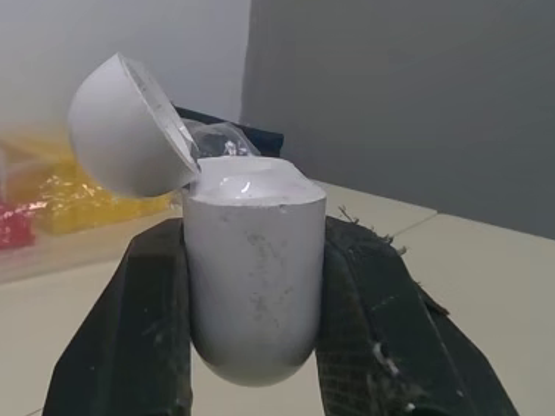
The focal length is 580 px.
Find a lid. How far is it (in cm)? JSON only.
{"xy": [124, 125], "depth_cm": 7.8}
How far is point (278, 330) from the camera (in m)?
0.078
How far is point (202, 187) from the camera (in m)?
0.082
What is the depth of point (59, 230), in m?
0.470
